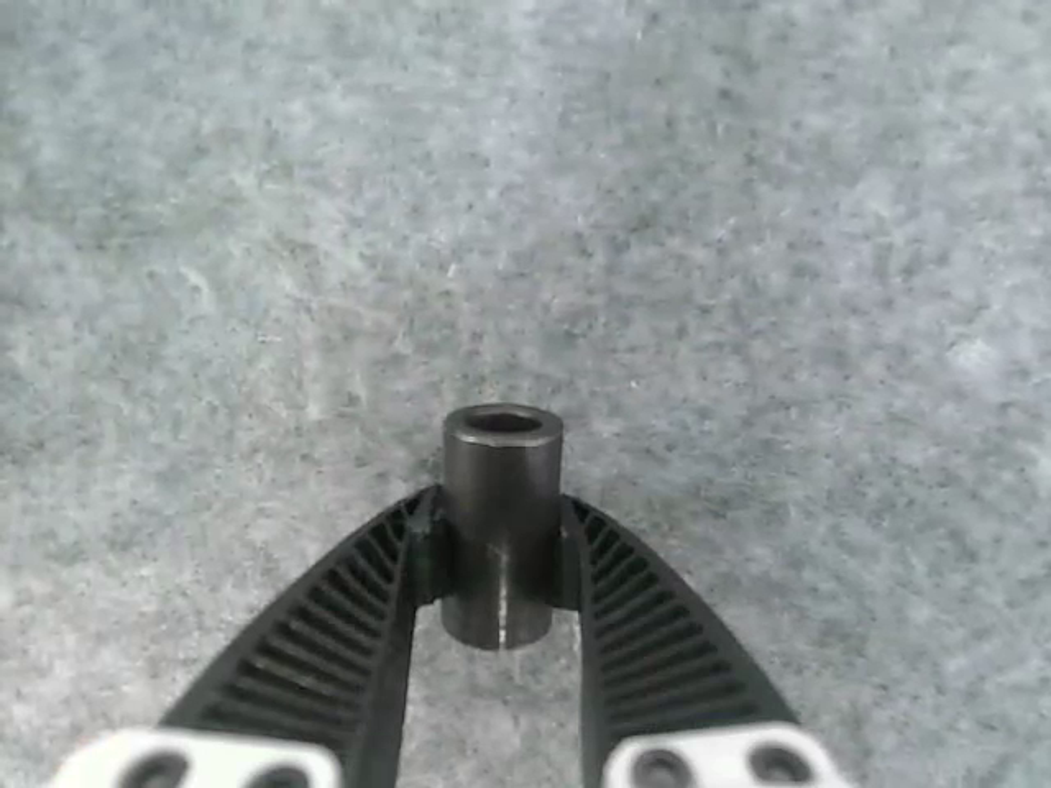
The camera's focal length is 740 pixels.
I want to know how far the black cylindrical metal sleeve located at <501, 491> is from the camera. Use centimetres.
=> 11.5 cm, roughly.
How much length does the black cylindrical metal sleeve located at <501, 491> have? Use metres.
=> I'd guess 0.040 m.
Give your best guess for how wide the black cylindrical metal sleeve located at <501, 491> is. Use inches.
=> Roughly 0.7 in.
